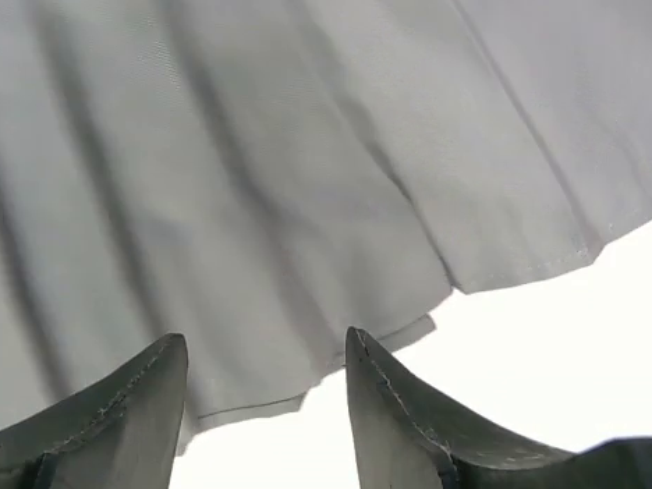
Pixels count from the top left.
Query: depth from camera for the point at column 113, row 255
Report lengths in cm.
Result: Estimated at 25.6 cm.
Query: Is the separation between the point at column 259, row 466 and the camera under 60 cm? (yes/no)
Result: Yes.
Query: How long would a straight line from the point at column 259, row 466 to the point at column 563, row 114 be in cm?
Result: approx 22.9 cm
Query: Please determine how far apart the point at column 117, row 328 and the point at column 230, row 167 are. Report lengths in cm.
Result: 10.0 cm or so.
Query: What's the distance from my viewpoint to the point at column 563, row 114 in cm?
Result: It's about 24.5 cm away.
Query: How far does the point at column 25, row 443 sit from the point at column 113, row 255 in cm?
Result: They're about 19.6 cm apart.
